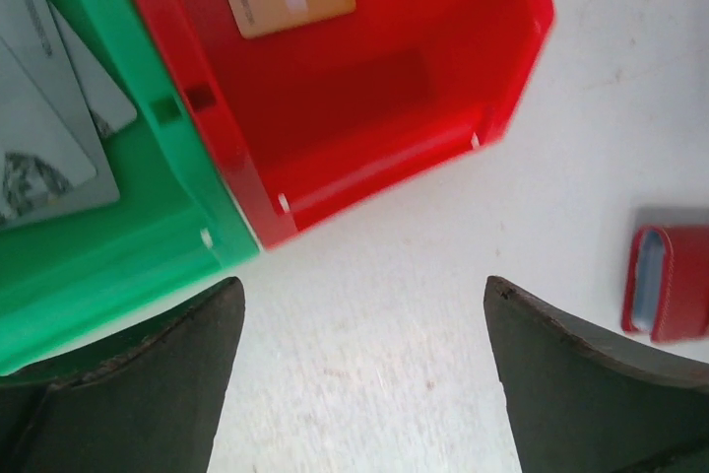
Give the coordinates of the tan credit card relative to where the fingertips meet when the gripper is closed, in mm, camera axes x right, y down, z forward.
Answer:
-45, -109, 26
